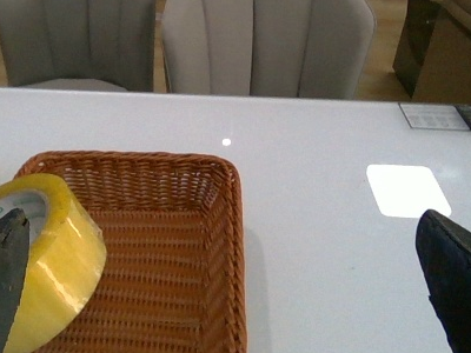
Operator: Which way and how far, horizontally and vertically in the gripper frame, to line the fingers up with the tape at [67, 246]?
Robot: Left 3.5 in, down 6.8 in
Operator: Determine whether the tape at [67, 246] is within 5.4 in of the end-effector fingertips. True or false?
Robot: False
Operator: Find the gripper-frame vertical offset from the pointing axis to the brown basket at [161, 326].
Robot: Down 12.3 in
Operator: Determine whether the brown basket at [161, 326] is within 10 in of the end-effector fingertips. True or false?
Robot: False
